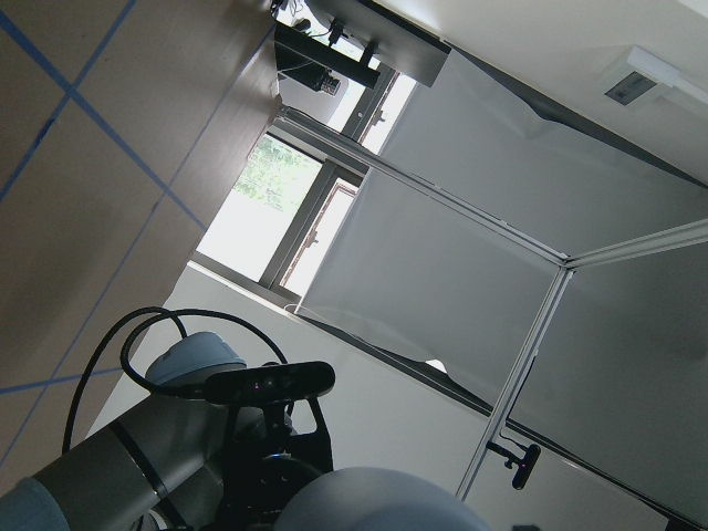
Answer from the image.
Tell which is farther away: the surface at (688, 64) or the surface at (71, 137). Answer in a sentence.
Between the surface at (688, 64) and the surface at (71, 137), the greater distance from the camera belongs to the surface at (688, 64).
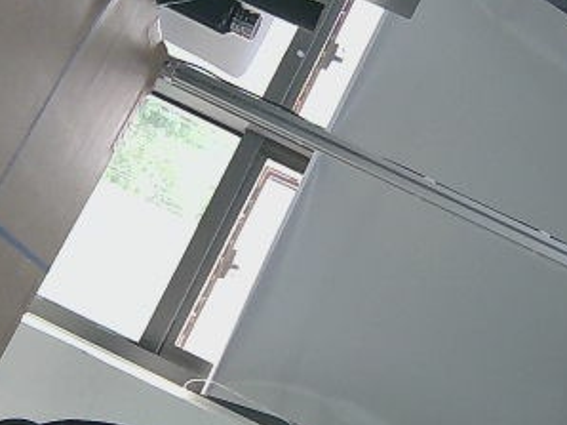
Tell which is farther away: the surface at (497, 92) or the surface at (273, 111). Answer in a sentence.
Between the surface at (497, 92) and the surface at (273, 111), the greater distance from the camera belongs to the surface at (497, 92).
